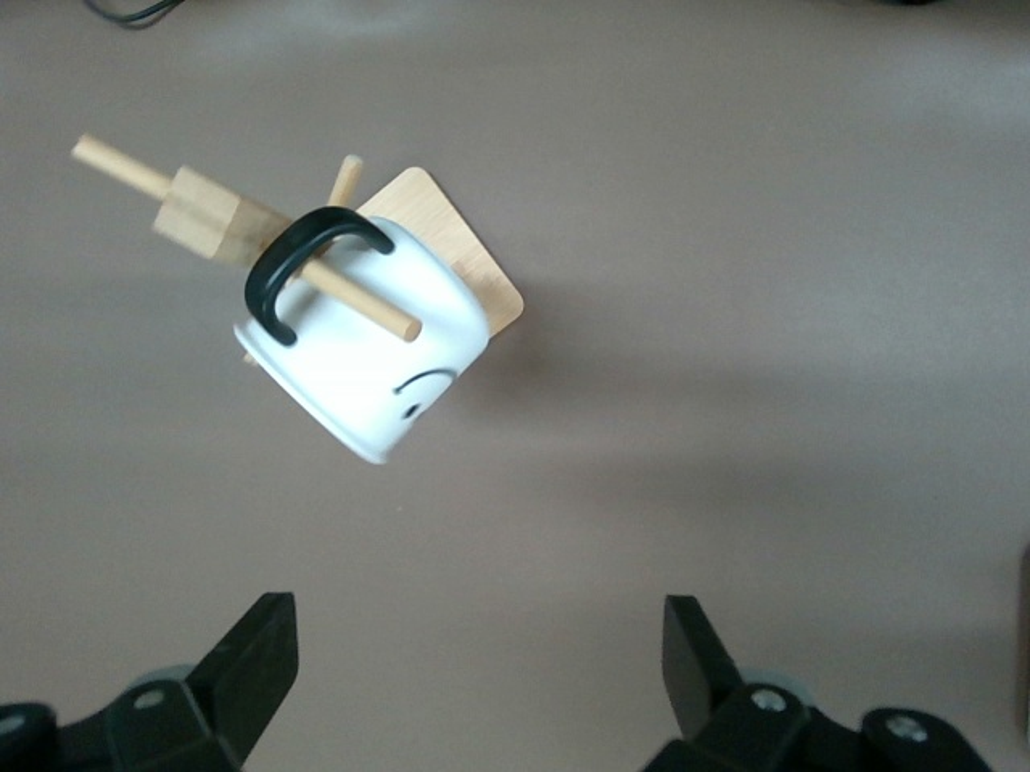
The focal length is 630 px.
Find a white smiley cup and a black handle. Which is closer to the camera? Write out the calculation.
White smiley cup: pixel (366, 381), depth ≈ 27.2 cm
Black handle: pixel (319, 225), depth ≈ 23.7 cm
Depths: 23.7 < 27.2
Closer: black handle
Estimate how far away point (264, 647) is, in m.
0.132
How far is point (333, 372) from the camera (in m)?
0.268
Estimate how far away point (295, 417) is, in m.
0.574
